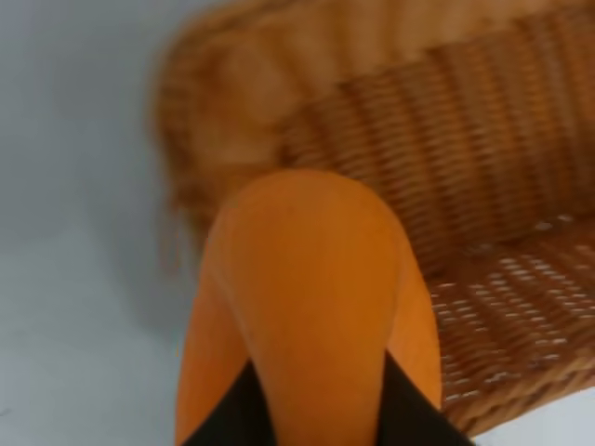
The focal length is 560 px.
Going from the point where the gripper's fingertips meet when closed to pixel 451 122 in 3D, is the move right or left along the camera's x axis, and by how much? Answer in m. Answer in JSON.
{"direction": "right", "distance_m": 0.075}

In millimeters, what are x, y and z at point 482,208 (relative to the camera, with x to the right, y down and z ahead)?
(97, -10, 308)

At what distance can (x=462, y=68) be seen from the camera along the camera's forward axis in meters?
0.29

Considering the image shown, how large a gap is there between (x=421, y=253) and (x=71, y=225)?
0.19 metres

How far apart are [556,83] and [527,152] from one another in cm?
3.9

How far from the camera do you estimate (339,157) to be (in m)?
0.29

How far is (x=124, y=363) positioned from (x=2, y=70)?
23.3 centimetres

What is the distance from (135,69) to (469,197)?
0.19 metres

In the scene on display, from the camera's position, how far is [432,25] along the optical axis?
0.28 m

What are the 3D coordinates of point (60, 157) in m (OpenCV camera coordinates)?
(-0.124, -0.036, 0.293)

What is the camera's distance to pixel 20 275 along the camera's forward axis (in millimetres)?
301

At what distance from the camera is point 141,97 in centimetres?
29.1

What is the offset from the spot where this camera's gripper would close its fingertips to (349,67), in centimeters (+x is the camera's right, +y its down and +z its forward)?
(1.9, -10.8, 15.3)

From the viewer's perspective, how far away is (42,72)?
0.936 feet

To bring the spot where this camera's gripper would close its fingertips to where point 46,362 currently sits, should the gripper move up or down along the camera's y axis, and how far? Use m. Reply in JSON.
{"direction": "down", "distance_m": 0.044}

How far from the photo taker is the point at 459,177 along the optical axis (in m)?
0.30

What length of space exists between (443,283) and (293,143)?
11.2cm

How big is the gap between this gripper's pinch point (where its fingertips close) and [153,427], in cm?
23.0

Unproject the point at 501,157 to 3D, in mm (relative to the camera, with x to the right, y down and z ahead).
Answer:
(106, -37, 304)

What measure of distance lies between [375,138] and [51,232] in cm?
17.6

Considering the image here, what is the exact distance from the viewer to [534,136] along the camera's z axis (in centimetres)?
30.4

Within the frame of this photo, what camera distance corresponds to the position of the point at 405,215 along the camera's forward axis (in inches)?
11.91
